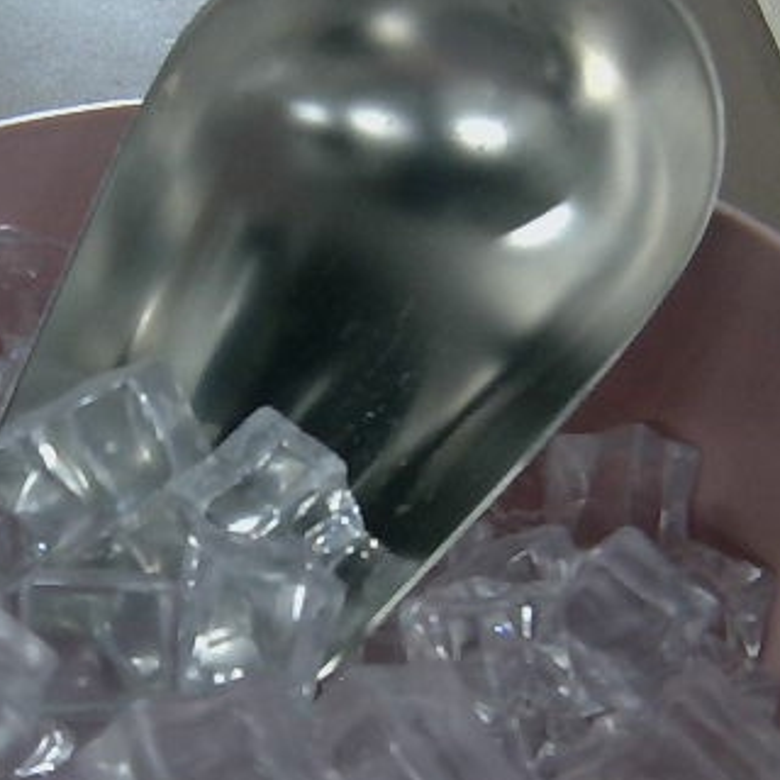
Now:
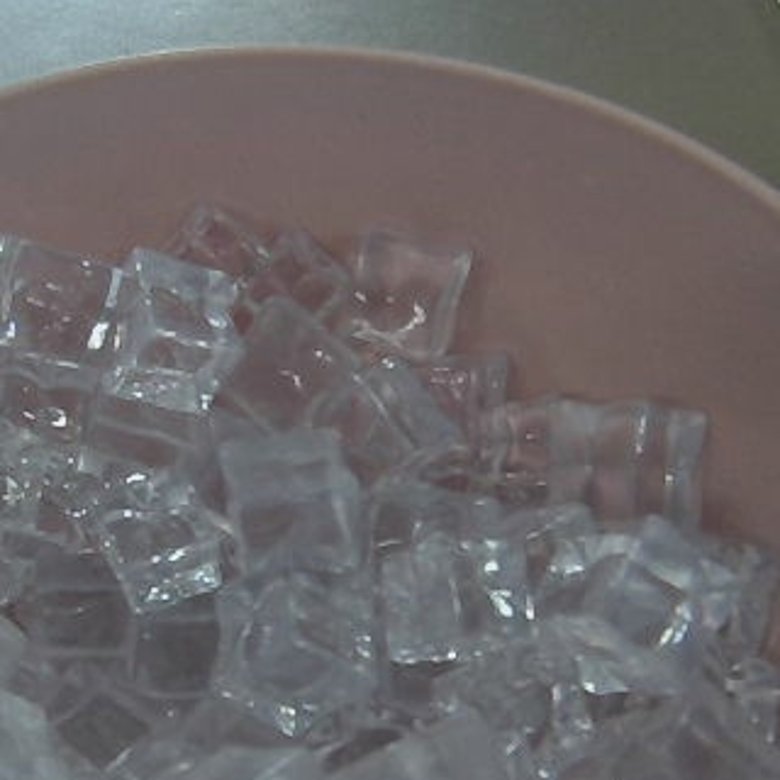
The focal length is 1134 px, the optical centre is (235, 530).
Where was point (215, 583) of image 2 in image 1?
moved
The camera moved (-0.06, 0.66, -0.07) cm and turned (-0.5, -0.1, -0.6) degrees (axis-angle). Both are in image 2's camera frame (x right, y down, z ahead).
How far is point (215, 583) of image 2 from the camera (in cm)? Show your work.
Same point in image 1: it moved, so can't triangulate
Depth: about 19.1 cm
